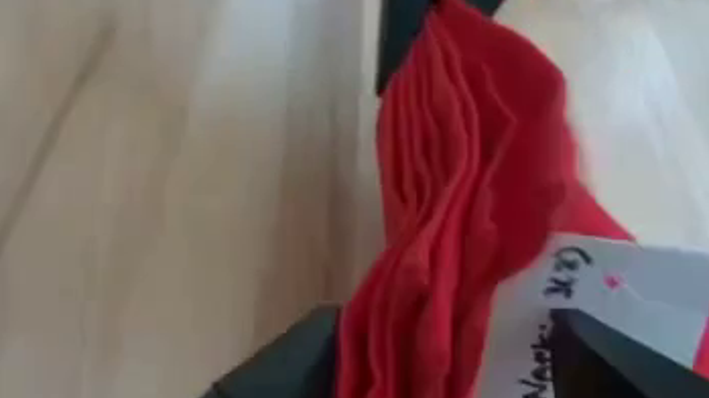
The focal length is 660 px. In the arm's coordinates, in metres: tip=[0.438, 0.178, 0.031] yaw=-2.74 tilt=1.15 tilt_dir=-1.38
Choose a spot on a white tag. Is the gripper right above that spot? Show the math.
White tag: pixel (523, 378)
Where the gripper would land: (448, 326)
Gap right in the picture ≈ 0.012 m
Gap up in the picture ≈ -0.008 m
Picture right, in the arm's axes = (cos(yaw), sin(yaw)) = (cos(-2.74), sin(-2.74)) = (-0.920, -0.391)
Picture up, in the arm's axes = (-sin(yaw), cos(yaw)) = (0.391, -0.920)
Move = gap right × picture right + gap up × picture up = 0.012 × (-0.920, -0.391) + (-0.008) × (0.391, -0.920) = (-0.014, 0.003) m
Goal = tip + move = (0.438, 0.178) + (-0.014, 0.003) = (0.424, 0.181) m
Length of the move = √((-0.014)² + 0.003²) = 0.014 m
Lined up (within 0.02 m)? 0.014 < 0.02, so yes
